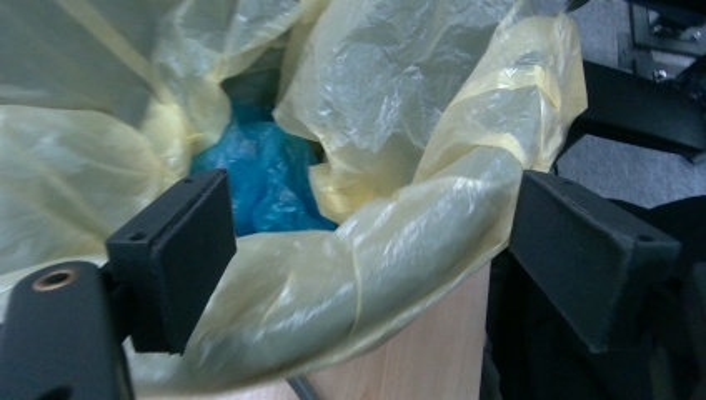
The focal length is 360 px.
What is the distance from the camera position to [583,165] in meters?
1.127

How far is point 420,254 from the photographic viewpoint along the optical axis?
0.328 feet

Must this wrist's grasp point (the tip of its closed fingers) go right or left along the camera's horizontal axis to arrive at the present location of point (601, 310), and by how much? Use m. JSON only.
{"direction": "right", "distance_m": 0.044}

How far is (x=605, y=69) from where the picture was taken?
1.396 ft

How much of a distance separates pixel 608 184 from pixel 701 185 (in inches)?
11.65

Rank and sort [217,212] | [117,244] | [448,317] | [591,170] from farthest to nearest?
[591,170]
[448,317]
[217,212]
[117,244]

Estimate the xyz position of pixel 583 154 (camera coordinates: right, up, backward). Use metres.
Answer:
(0.734, 0.146, -1.142)

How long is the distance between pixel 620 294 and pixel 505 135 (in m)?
0.064

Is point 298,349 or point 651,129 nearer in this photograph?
point 298,349

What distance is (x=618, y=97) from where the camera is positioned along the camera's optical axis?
0.411 meters

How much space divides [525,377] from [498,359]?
32mm

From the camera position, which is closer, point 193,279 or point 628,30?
point 193,279

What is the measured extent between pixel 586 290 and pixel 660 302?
0.012 meters

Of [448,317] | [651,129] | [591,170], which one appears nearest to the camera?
[448,317]

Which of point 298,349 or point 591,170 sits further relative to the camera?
point 591,170

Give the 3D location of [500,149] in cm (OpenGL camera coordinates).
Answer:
(4.6, 1.6, -11.3)

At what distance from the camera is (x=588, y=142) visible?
1.158 m

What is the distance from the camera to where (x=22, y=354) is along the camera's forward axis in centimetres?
4.8

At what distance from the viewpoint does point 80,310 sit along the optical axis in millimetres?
55

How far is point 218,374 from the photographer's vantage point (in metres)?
0.095

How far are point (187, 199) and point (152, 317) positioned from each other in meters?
0.025

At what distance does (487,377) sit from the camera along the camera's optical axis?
36.8 cm

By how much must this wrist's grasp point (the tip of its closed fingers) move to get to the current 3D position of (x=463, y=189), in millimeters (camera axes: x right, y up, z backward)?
(27, -2, 4)

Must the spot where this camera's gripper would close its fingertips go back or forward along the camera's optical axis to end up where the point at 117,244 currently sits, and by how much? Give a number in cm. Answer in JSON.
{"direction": "back", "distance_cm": 4.4}

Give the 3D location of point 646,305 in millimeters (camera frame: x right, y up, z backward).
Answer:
(54, -19, -66)

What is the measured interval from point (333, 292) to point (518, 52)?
113 mm

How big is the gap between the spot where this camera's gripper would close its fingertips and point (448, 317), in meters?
0.283
